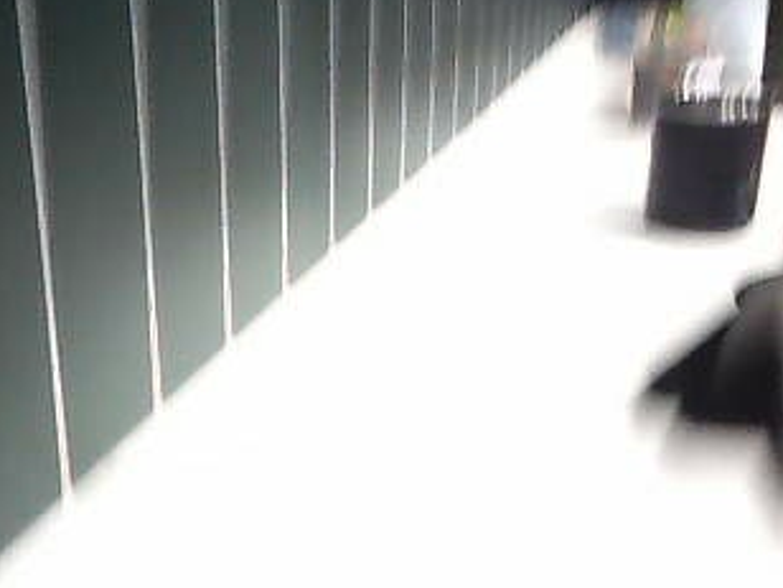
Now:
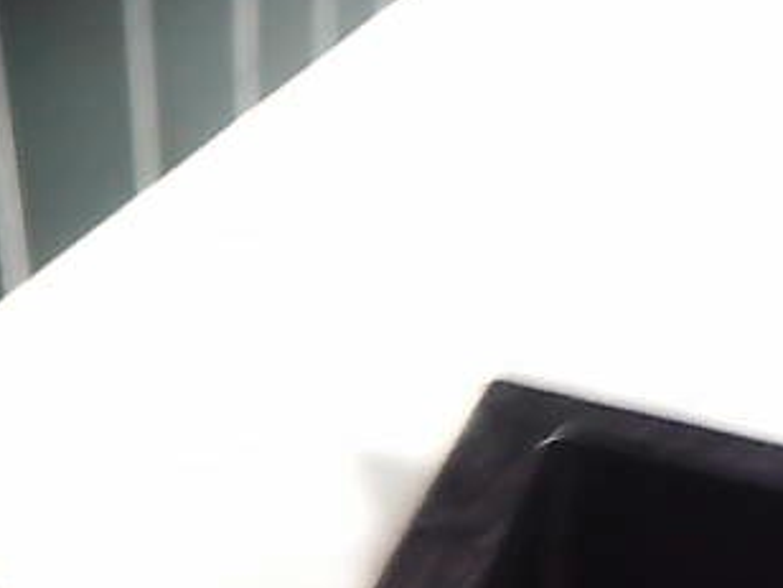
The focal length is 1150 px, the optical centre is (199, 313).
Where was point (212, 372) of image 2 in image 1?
out of view
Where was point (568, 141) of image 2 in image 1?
[455, 428]
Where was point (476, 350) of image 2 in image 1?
out of view
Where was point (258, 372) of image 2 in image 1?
out of view
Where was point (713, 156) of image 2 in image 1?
[583, 444]
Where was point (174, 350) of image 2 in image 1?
out of view
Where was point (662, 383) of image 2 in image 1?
out of view
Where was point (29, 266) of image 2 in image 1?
out of view
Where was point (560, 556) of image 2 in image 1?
out of view
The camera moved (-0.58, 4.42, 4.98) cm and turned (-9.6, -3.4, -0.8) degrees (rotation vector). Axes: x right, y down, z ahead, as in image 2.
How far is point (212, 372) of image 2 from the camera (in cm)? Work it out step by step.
Same point in image 1: out of view, so can't triangulate
Depth by eye ≈ 40.9 cm
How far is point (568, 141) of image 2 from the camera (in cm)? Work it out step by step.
Same point in image 1: (455, 428)
Lens distortion: small
With the camera's turn undone = (455, 428) rotated by (9.6, 3.4, 0.8) degrees = (527, 239)
Shift in y = 239 − 141 = 98 px
Pixels from centre = 239 − 313 = -74 px
Depth = (focal length × move down − pixels from centre × move ahead) ÷ shift = (1150 × 4.42 − (-74) × 4.98) ÷ 98 = (5083 − (-368.52)) ÷ 98 = 5451.52 ÷ 98 = 55.6 cm
